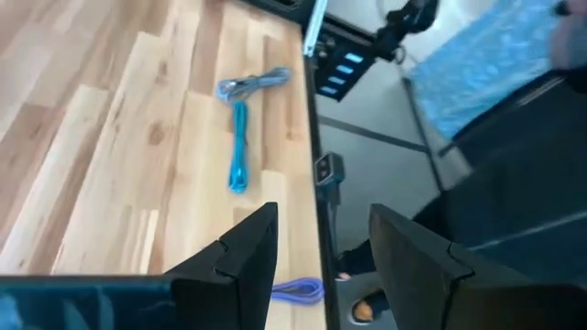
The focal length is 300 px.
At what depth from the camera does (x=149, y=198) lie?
374 millimetres

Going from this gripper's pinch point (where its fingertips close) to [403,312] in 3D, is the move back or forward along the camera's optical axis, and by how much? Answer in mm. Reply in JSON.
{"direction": "back", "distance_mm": 32}

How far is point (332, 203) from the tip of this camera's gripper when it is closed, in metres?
0.365

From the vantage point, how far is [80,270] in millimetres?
308

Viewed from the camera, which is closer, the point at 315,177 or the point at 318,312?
the point at 318,312

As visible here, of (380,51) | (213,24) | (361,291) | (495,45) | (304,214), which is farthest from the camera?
(495,45)

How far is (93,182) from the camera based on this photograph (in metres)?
0.353

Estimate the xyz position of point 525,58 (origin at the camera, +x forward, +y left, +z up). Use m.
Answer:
(2.041, -1.596, 0.762)

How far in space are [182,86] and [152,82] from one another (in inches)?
1.72

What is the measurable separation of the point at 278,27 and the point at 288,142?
32.7 cm

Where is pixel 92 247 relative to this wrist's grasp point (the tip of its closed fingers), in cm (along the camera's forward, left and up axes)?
(21.3, 23.3, -6.8)

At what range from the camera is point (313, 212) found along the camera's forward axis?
18.82 inches

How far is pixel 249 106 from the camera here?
0.526m

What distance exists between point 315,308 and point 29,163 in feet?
1.278

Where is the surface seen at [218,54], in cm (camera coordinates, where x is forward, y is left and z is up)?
(55.5, 14.4, 21.2)

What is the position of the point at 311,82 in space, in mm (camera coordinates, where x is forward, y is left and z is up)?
(642, -34, 185)

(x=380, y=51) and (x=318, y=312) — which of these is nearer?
(x=318, y=312)

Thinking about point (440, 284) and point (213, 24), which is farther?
point (213, 24)

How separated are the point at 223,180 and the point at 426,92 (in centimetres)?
274.3

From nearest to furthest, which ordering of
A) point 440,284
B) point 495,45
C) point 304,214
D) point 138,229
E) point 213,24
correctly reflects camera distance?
point 440,284
point 138,229
point 304,214
point 213,24
point 495,45

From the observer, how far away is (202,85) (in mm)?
501

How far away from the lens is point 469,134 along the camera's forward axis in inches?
100.03

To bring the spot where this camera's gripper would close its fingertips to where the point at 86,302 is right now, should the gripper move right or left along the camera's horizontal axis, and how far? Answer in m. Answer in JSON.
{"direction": "left", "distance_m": 0.035}

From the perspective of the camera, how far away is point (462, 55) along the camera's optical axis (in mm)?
2423

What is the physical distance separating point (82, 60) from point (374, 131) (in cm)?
191.3

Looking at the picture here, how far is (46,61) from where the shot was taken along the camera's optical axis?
15.68 inches

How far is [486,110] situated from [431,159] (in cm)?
62.7
